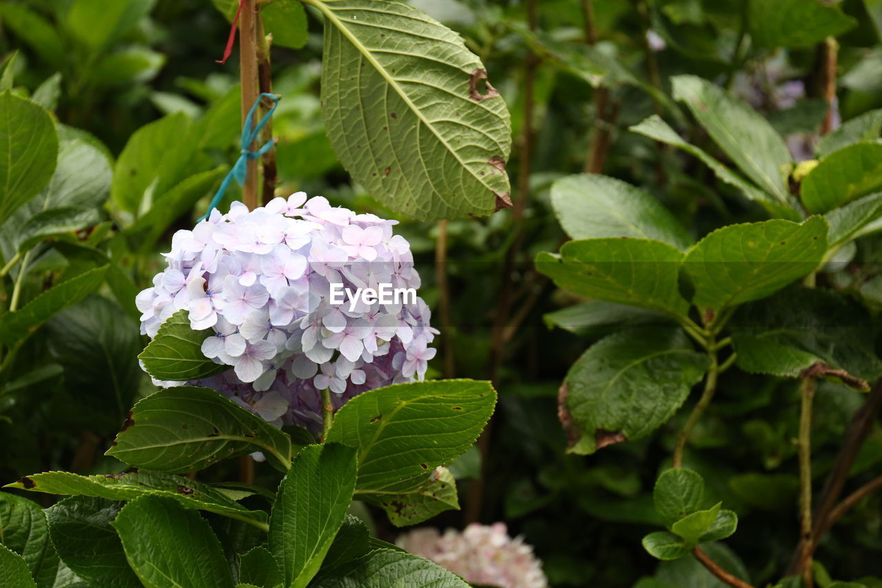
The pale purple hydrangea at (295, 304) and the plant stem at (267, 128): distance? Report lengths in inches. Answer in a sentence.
It comes to 6.3 in.
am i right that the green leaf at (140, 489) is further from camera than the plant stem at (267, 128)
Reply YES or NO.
NO.
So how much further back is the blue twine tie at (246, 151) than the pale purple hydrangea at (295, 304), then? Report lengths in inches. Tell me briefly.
4.1 in more distance.
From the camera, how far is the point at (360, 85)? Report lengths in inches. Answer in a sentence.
It's about 28.2 in away.
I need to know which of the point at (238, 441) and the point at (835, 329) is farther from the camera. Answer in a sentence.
That's the point at (835, 329).
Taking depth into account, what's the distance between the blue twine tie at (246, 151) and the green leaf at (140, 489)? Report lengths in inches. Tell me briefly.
Somewhere around 8.7 in.
